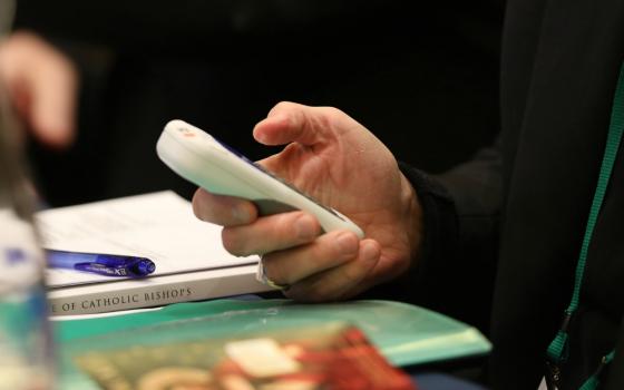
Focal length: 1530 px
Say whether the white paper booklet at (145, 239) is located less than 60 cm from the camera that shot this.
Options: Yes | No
No
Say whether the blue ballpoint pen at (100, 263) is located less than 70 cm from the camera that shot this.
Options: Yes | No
No
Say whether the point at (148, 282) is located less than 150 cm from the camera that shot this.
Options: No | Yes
Yes
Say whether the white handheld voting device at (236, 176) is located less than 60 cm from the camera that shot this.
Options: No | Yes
No
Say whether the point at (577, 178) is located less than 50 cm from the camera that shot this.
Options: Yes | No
No
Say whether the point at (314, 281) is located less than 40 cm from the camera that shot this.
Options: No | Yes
No
